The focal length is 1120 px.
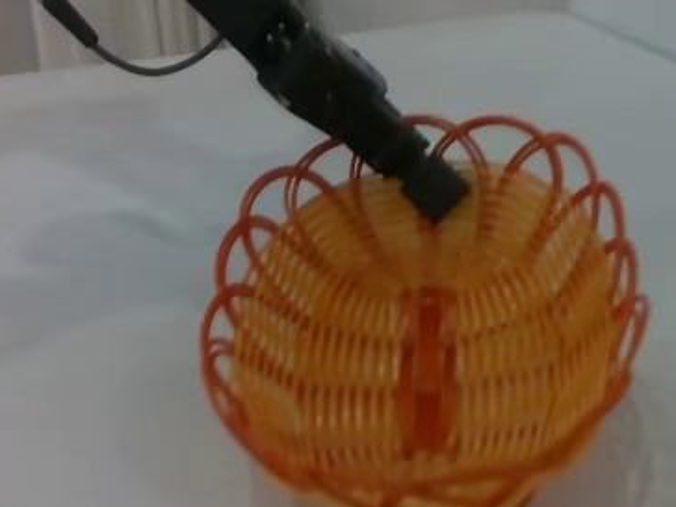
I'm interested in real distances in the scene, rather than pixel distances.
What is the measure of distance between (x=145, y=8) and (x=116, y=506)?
1.269 meters

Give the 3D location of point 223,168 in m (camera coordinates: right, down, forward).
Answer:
(-0.058, -0.043, 0.574)

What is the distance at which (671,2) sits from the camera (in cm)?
70.6

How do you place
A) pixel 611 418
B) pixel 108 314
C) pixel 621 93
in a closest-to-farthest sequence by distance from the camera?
1. pixel 611 418
2. pixel 108 314
3. pixel 621 93

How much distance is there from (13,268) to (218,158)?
0.142 meters

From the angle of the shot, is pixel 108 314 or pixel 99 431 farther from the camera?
pixel 108 314

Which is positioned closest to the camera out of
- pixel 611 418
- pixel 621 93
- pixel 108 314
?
pixel 611 418

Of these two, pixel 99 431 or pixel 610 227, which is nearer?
pixel 99 431

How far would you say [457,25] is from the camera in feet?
2.641

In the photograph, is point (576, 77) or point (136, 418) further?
point (576, 77)

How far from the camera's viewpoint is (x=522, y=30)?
31.07 inches

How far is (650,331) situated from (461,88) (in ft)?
0.976

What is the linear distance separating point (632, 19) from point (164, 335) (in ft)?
1.490

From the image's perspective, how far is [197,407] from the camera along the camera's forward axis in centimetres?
37.6

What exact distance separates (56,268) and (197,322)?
0.082m

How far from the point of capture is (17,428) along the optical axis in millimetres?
369

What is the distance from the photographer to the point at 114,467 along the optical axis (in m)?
0.347

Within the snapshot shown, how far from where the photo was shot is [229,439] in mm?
359

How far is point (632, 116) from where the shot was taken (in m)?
0.623

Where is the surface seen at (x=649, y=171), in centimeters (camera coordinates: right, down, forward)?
(15.1, -3.9, 55.0)

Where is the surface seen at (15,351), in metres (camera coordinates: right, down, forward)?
(-0.118, 0.036, 0.414)

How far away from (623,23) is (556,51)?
0.180ft

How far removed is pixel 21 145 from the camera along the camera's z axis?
0.612m
